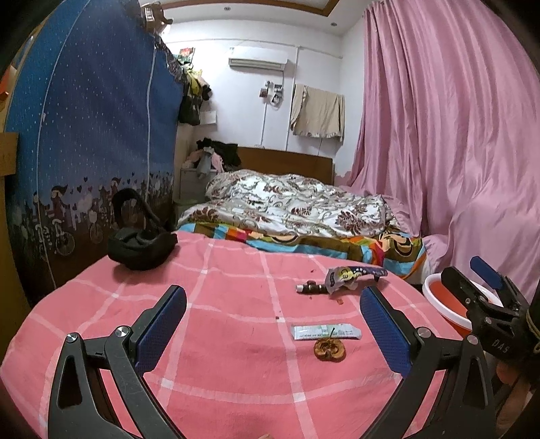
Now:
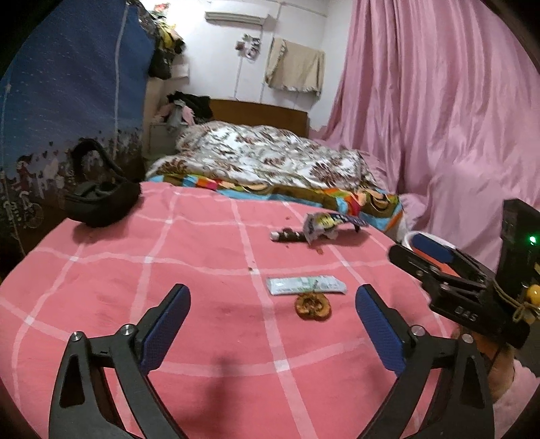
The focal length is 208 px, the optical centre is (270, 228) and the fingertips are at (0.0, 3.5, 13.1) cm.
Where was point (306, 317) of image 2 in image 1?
[323, 359]
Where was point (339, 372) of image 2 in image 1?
[348, 404]
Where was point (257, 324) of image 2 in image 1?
[280, 363]
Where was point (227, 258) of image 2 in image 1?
[256, 307]
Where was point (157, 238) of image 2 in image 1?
[194, 286]
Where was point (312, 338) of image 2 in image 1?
[327, 376]
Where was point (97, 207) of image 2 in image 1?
[139, 253]
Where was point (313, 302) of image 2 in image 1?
[330, 346]
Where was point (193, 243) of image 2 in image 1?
[227, 293]
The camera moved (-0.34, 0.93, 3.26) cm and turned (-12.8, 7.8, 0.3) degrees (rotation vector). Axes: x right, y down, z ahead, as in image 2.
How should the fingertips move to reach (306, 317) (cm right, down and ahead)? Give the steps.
In image 1: (323, 359)
Lens distortion: too large to triangulate
Estimated depth: about 15.6 cm
Right of the camera: about 2.9 cm
Down from the camera: about 7.3 cm
Offset = (right, down, depth) - fingertips = (2.9, 7.3, 15.6) - (0.0, 3.5, 13.1) = (2.9, 3.8, 2.5) cm
Would the fingertips close on that exact spot? no
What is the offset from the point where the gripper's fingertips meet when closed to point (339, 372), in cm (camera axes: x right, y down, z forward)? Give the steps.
In image 1: (348, 404)
Lens distortion: too large to triangulate
Estimated depth: about 11.4 cm
Right of the camera: about 4.8 cm
Down from the camera: about 10.1 cm
Offset = (right, down, depth) - fingertips = (4.8, 10.1, 11.4) - (0.0, 3.5, 13.1) = (4.8, 6.6, -1.7) cm
Would the fingertips close on that exact spot? no
